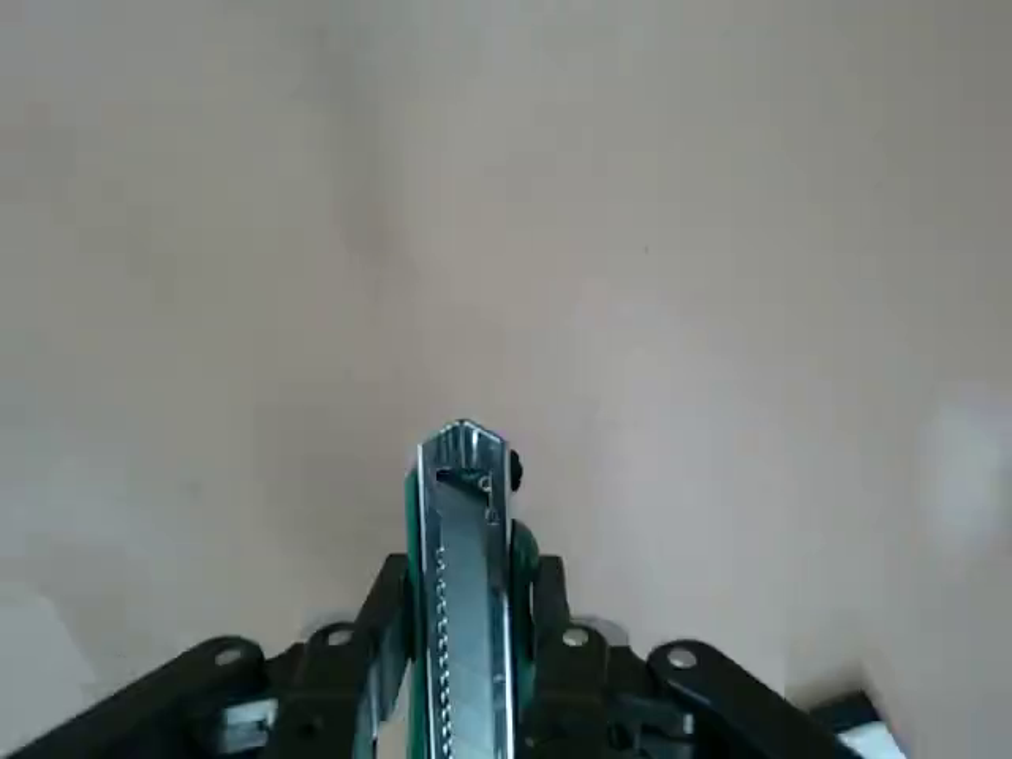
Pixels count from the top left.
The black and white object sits five hundred forty-five millimetres from the camera.
